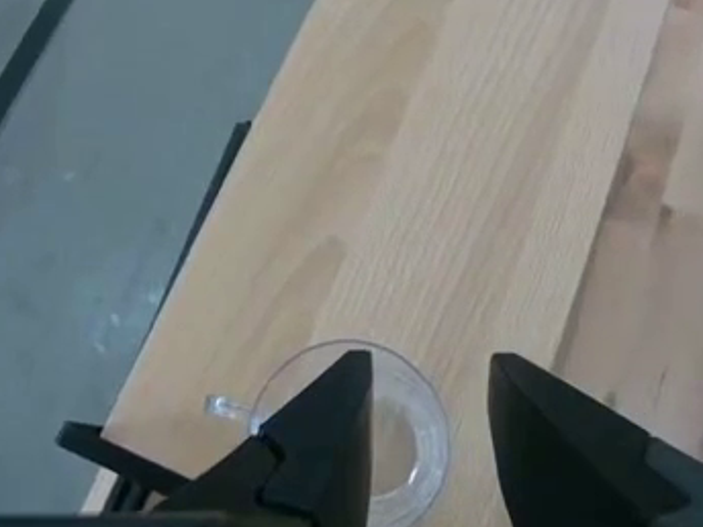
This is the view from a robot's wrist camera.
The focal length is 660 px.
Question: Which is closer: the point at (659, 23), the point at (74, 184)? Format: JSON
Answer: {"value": "point at (659, 23)"}

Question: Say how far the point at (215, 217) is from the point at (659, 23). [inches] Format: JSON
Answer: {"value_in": 10.6}

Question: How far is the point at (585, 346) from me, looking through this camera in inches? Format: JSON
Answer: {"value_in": 17.8}

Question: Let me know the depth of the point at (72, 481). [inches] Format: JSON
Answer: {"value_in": 48.0}

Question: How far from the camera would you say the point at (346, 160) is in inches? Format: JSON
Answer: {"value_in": 14.2}

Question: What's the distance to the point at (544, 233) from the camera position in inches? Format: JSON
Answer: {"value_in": 13.0}

